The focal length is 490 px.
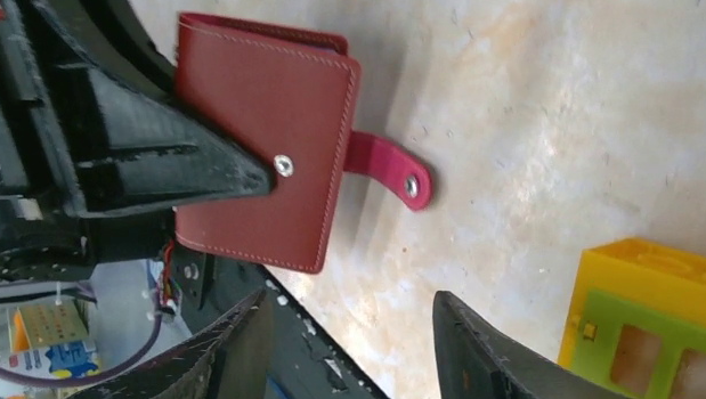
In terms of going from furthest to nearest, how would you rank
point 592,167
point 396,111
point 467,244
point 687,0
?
point 396,111 → point 467,244 → point 592,167 → point 687,0

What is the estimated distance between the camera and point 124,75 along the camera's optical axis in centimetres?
20.0

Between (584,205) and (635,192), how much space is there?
17 mm

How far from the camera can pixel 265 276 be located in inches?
13.20

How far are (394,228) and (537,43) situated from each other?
0.102 metres

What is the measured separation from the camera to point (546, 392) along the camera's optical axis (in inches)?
2.87

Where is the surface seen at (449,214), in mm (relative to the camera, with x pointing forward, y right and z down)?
(208, 41, 7)

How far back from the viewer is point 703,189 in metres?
0.135

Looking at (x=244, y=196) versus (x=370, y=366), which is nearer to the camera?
(x=244, y=196)

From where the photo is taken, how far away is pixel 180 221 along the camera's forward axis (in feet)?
0.768

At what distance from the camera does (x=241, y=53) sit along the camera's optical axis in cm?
20.0

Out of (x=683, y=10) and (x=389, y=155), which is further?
(x=389, y=155)

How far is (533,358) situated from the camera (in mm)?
91

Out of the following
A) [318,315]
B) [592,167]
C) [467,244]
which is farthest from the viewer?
[318,315]

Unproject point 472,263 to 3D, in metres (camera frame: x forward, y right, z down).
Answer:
(0.199, 0.049, 0.026)

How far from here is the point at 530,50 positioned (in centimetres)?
17.6

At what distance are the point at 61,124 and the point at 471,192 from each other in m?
0.165

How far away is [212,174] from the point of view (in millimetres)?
215

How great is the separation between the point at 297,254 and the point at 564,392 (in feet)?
0.551

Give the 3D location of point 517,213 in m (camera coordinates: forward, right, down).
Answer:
(0.182, 0.061, 0.005)

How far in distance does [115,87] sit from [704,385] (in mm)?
217

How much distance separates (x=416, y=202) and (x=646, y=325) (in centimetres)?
10.9

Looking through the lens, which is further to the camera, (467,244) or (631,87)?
(467,244)
